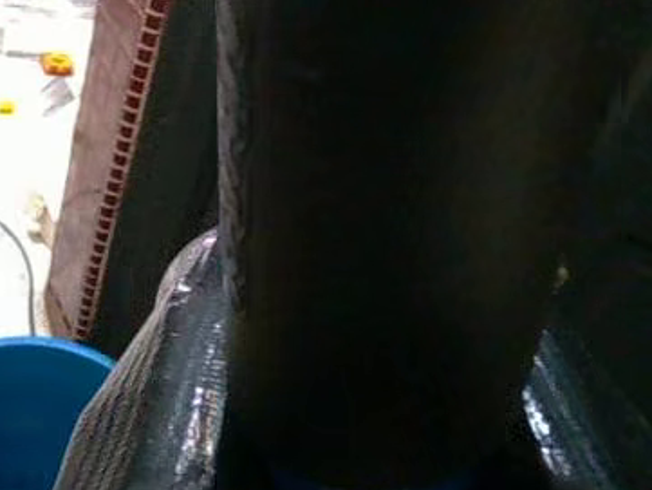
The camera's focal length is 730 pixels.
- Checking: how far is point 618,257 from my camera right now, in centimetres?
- About 83.3cm.
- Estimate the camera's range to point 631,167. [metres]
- About 0.762m.
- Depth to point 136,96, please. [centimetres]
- About 77.0cm.
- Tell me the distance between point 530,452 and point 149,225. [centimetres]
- About 82.8cm.
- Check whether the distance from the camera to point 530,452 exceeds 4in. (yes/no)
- No.
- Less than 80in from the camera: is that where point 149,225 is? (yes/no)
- Yes.
